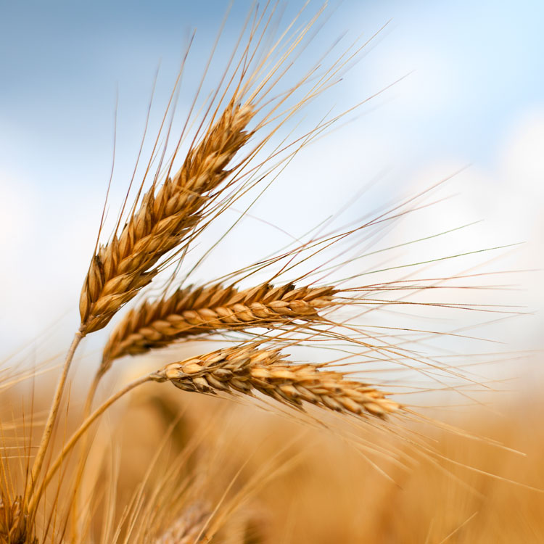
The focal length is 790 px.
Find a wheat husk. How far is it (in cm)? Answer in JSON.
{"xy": [276, 381], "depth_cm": 25.6}
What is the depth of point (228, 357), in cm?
26.5
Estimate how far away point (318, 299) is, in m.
0.27
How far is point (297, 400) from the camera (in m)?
0.26
